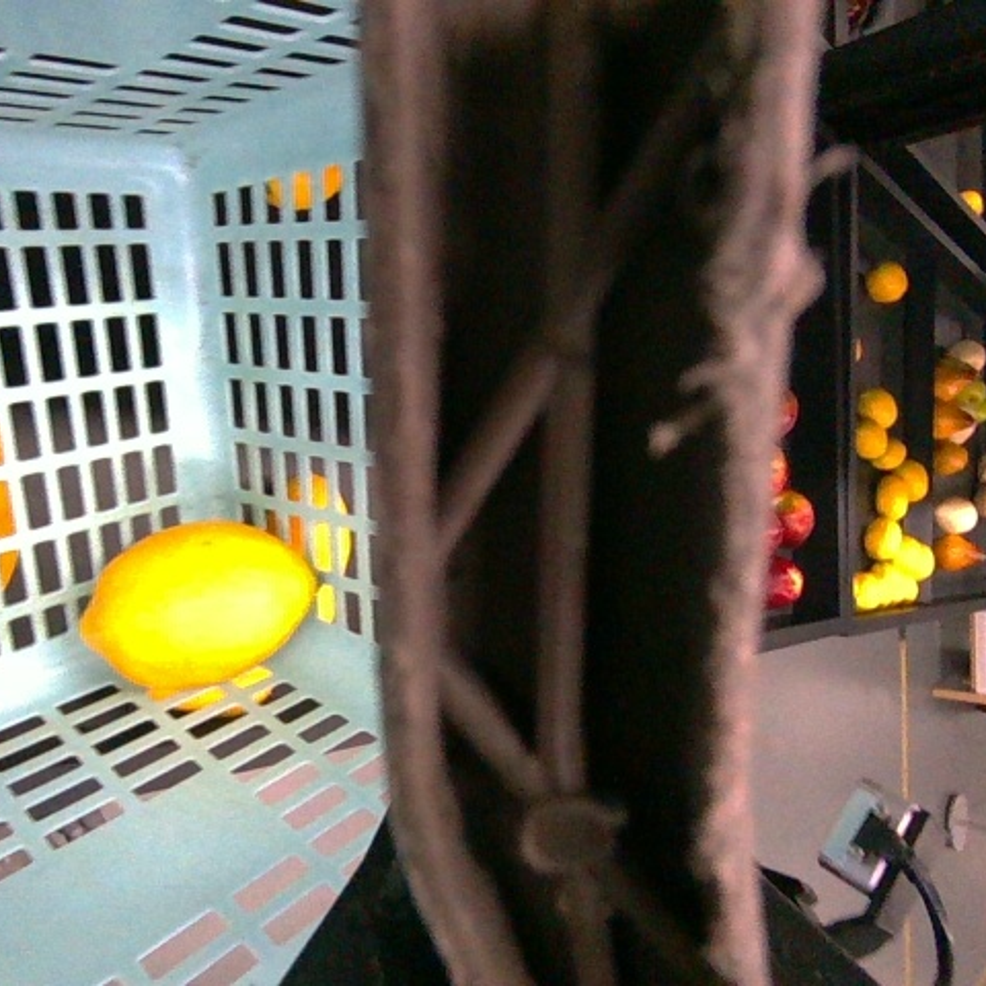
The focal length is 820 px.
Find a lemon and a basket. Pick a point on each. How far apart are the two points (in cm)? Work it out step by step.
Lemon: at (200, 600), depth ≈ 30.5 cm
Basket: at (35, 231), depth ≈ 28.7 cm
Difference in the image plane ≈ 14.2 cm
Depth difference = 30.5 - 28.7 = 1.8 cm
Total distance = √(difference in the image plane² + depth difference²) = √(14.2² + 1.8²) = 14.3 cm
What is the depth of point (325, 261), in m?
0.28
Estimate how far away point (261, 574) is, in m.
0.32
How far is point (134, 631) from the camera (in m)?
0.30
